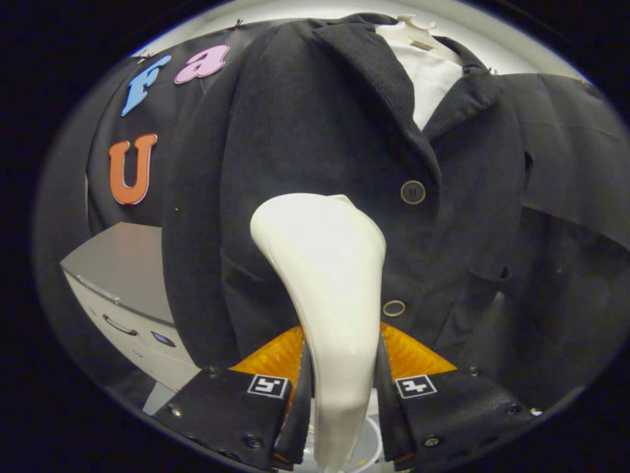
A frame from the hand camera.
Input: Checking: how far is the point at (417, 151) from my camera right now (cm)? Number only.
Output: 12.8
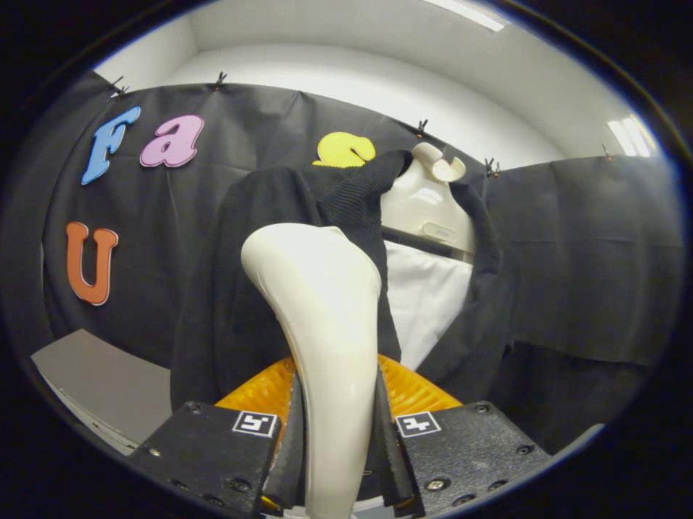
Input: Checking: how far is the point at (428, 282) from my camera right now (cm)? Number only.
Output: 21.4
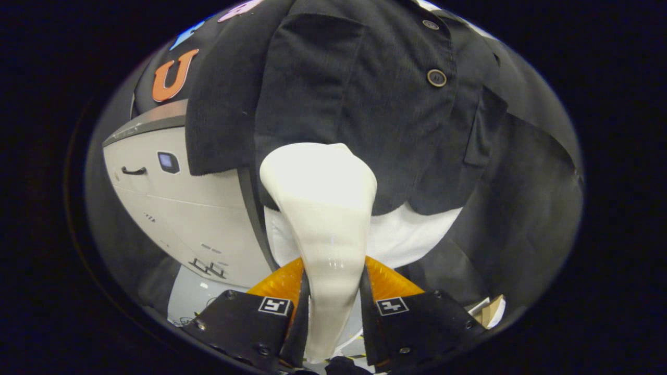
Input: Checking: how far is the point at (313, 284) from my camera right now (cm)? Number only.
Output: 9.3
